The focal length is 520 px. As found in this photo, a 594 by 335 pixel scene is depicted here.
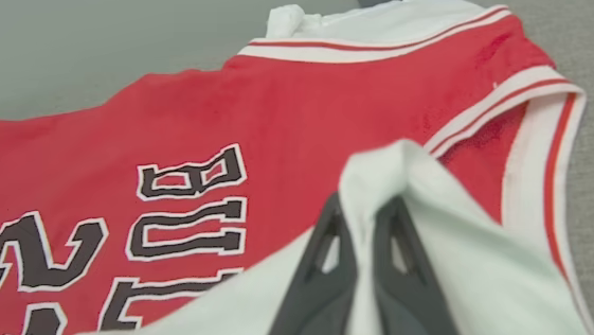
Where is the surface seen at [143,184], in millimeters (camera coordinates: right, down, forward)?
(-75, 8, 270)

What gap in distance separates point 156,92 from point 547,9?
0.725 feet

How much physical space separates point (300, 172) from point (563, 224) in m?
0.110

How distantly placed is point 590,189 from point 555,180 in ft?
0.039

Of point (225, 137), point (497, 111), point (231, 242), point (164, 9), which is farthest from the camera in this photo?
point (164, 9)

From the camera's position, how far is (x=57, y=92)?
42.4 centimetres

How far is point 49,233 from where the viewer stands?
0.889 feet

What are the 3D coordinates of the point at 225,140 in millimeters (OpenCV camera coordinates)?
(-35, -14, 262)

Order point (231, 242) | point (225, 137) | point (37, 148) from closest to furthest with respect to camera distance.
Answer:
point (231, 242)
point (225, 137)
point (37, 148)

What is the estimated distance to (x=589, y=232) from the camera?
157 mm

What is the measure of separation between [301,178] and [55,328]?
0.388ft

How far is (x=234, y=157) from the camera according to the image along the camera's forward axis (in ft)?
0.821

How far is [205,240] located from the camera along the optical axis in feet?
0.734

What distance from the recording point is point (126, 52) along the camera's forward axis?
2.497ft

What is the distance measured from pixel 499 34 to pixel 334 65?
83 millimetres

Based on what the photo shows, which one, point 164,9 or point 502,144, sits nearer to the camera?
point 502,144

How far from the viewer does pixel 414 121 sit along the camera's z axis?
0.217 m

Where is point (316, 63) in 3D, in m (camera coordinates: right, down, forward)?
(0.010, -0.055, 0.274)

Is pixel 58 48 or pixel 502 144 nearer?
pixel 502 144

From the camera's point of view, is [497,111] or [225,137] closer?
[497,111]

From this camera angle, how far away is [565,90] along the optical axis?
7.42 inches

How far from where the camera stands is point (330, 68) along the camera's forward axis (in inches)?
10.52

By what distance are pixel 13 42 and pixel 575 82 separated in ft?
2.659
